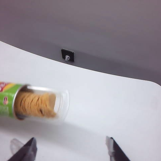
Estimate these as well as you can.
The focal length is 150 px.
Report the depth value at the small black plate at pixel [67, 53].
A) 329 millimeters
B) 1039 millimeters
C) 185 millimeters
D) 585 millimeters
B
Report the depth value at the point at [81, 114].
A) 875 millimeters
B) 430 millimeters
B
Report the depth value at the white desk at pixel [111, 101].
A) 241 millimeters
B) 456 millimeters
B
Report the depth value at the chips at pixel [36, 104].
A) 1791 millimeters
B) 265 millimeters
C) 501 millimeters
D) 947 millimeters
B
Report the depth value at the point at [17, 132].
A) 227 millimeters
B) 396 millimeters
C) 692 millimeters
B
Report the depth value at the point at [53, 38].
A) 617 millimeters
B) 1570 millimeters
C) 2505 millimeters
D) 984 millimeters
D
